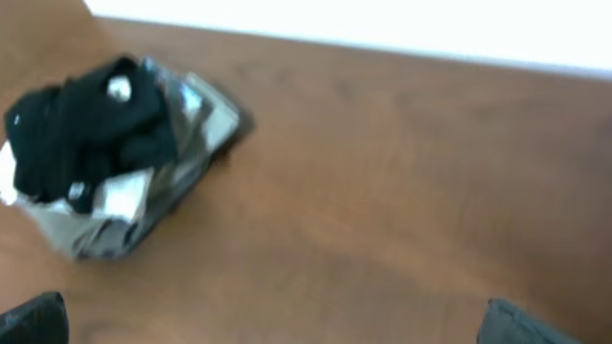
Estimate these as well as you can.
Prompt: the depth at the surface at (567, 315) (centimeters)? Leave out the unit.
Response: 40

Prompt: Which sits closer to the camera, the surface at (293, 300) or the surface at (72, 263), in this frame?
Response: surface at (293, 300)

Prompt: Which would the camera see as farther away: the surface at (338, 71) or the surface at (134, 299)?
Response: surface at (338, 71)

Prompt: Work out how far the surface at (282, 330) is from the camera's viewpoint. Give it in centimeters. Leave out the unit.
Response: 44

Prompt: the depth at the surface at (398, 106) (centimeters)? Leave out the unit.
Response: 60

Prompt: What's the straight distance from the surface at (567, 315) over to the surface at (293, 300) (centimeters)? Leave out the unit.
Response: 26

